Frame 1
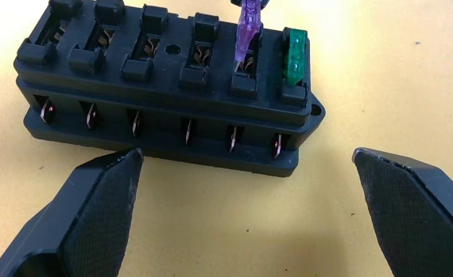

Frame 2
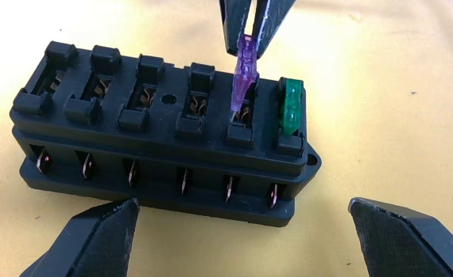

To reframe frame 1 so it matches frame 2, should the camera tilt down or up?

up

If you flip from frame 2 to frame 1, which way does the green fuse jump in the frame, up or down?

up

